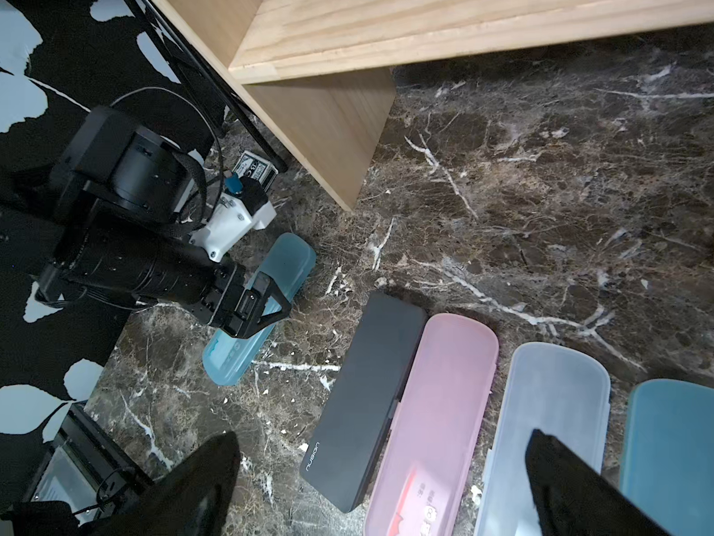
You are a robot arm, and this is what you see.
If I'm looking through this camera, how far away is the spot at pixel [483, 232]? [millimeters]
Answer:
About 332 mm.
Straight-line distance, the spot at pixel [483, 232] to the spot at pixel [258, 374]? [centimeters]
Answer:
About 33.4 cm.
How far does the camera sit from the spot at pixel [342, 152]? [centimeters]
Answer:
About 39.5 cm.
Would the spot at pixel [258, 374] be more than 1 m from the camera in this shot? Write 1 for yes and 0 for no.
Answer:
0
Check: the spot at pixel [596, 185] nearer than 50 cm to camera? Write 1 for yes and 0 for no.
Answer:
1
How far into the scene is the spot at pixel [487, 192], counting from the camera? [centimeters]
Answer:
About 34.6 cm.
